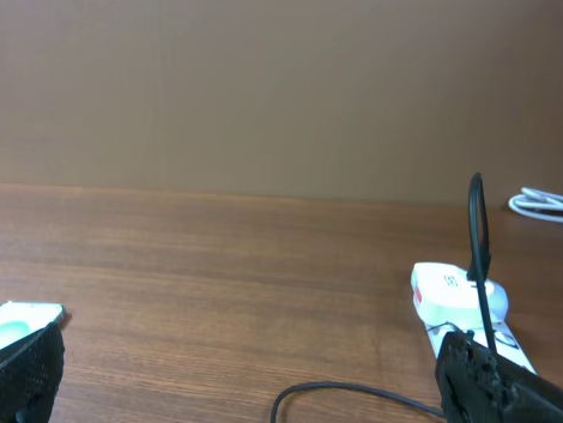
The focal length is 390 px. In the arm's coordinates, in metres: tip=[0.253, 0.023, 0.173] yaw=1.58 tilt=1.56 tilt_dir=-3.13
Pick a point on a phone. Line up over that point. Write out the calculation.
Phone: pixel (17, 319)
Going straight down, the gripper lands: below the image
Error right in the image ≈ -0.225 m
Error up in the image ≈ 0.215 m
Image right, in the arm's axes = (cos(yaw), sin(yaw)) = (cos(1.58), sin(1.58)) = (-0.009, 1.000)
Image up, in the arm's axes = (-sin(yaw), cos(yaw)) = (-1.000, -0.009)
Move = error right × image right + error up × image up = -0.225 × (-0.009, 1.000) + 0.215 × (-1.000, -0.009) = (-0.213, -0.227) m
Target = tip + move = (0.253, 0.023) + (-0.213, -0.227) = (0.040, -0.204) m
Length of the move = √((-0.213)² + (-0.227)²) = 0.311 m
Lined up before the move (within 0.02 m)? 0.311 ≥ 0.02, so no
